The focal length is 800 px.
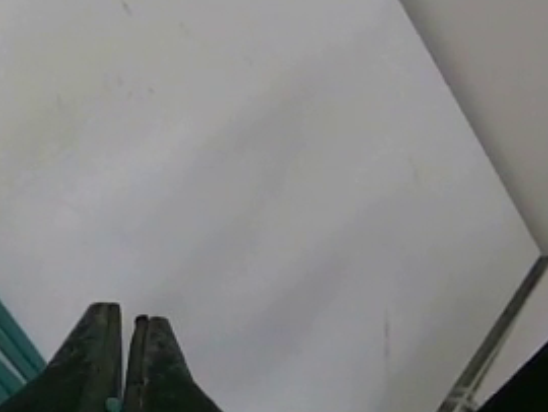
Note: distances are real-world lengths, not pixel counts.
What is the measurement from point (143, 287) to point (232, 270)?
7.0 centimetres

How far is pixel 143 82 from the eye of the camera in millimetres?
503

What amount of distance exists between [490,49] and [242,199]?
0.286 metres

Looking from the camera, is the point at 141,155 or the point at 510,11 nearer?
the point at 141,155

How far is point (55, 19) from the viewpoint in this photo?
0.471 metres

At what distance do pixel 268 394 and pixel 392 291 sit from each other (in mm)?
149

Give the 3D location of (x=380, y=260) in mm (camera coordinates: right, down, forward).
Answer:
(78, 41, 613)

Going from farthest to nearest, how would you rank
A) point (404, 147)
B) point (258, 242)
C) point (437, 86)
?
point (437, 86) → point (404, 147) → point (258, 242)

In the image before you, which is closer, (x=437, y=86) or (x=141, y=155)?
(x=141, y=155)

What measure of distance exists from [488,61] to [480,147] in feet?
0.250

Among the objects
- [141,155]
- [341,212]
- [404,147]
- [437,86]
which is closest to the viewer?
[141,155]

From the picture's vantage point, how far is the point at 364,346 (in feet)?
1.908

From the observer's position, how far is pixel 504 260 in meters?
0.722

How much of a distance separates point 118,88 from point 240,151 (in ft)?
0.323

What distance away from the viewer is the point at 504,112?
0.720m

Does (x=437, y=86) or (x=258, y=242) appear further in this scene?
(x=437, y=86)

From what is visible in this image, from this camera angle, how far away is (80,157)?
459mm

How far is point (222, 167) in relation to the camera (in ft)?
1.743

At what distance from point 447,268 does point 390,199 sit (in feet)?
0.258

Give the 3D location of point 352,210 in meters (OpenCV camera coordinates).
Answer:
(0.056, 0.003, 0.606)

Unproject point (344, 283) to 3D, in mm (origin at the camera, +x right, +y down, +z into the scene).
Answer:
(49, 56, 582)

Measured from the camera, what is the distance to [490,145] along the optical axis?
742 mm

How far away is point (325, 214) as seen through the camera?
0.586m
